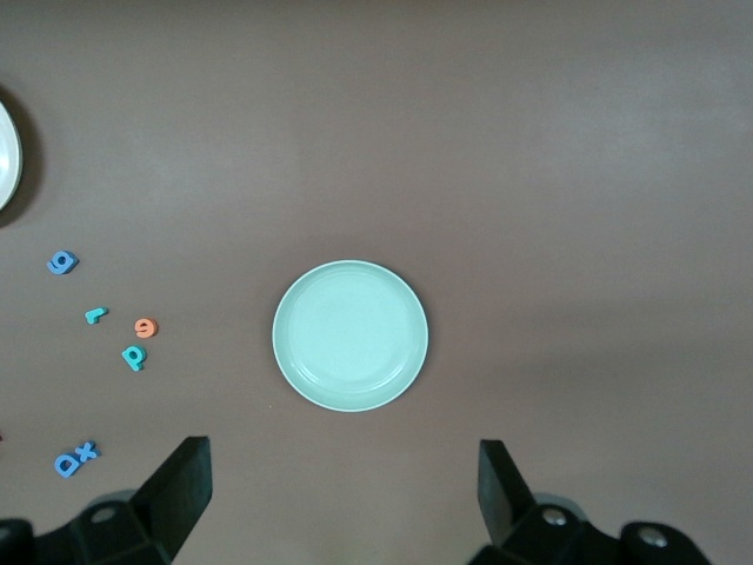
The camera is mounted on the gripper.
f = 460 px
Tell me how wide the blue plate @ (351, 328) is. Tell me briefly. Roughly 7.8 inches.
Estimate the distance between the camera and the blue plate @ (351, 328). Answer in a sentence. I'd estimate 23.5 inches.
